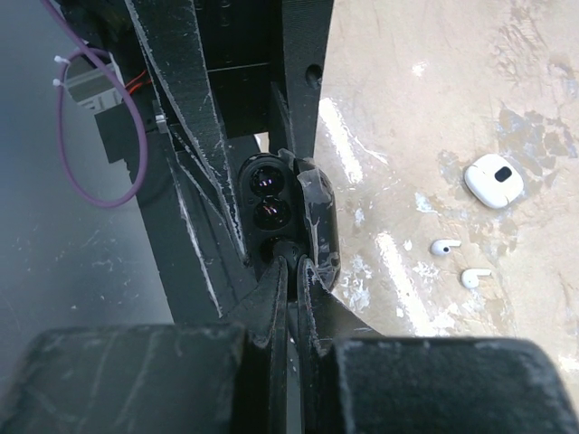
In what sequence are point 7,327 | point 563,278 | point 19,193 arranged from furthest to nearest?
point 19,193, point 7,327, point 563,278

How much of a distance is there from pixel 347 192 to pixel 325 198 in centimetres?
25.6

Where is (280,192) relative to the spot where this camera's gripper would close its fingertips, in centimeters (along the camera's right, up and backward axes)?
(-0.6, 3.1, -0.4)

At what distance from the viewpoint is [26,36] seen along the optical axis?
1.458 feet

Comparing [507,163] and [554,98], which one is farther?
[554,98]

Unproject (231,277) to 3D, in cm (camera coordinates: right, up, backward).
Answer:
(-6.9, -5.8, -37.6)

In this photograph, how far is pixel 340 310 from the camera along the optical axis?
8.8 cm

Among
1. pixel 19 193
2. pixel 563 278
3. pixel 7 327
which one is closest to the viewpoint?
pixel 563 278

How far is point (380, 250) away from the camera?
37.4 cm

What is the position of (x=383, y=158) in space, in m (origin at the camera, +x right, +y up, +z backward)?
(0.095, 0.070, -0.390)

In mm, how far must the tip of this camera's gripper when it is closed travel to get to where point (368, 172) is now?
262

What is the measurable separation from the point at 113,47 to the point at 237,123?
0.269m

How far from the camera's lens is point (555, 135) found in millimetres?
379

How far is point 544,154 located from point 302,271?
377 mm

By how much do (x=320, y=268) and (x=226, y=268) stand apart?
0.824ft

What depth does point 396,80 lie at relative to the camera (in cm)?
40.3

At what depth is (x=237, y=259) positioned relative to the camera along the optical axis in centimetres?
37.8

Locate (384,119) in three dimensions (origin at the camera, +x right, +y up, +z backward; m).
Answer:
(0.098, 0.115, -0.397)

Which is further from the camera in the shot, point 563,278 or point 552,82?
point 552,82

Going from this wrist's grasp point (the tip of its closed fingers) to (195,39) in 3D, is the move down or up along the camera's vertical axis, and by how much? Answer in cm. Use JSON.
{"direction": "up", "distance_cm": 8.3}

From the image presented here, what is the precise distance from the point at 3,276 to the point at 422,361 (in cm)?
49.9

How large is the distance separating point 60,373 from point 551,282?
0.430m

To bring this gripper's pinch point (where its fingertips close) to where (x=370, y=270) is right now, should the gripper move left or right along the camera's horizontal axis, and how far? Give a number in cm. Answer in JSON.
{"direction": "right", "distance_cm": 7.8}

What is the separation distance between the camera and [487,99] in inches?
15.41

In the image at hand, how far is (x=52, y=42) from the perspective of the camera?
440mm

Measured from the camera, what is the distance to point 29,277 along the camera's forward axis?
392mm
